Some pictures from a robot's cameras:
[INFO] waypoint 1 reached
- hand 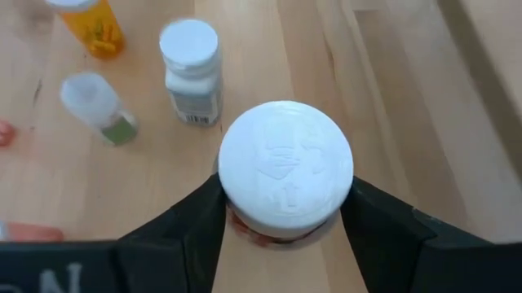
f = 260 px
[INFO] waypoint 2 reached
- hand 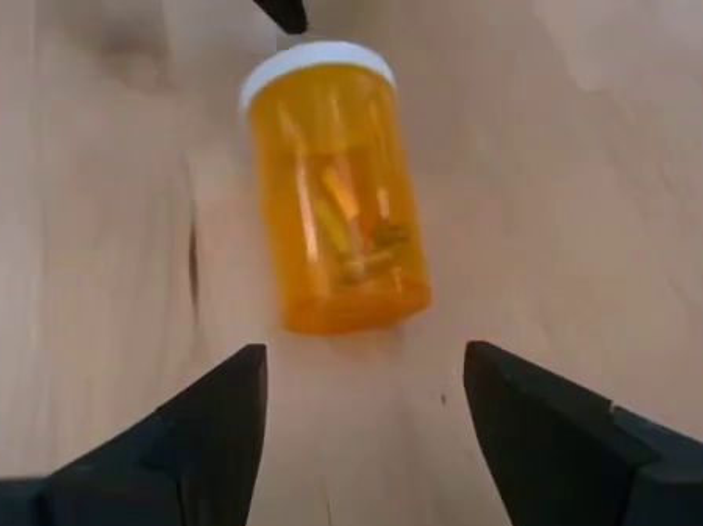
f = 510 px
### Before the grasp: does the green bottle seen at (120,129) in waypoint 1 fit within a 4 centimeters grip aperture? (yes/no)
Yes.

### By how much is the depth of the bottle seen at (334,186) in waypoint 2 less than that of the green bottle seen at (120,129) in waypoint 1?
8.9 centimeters.

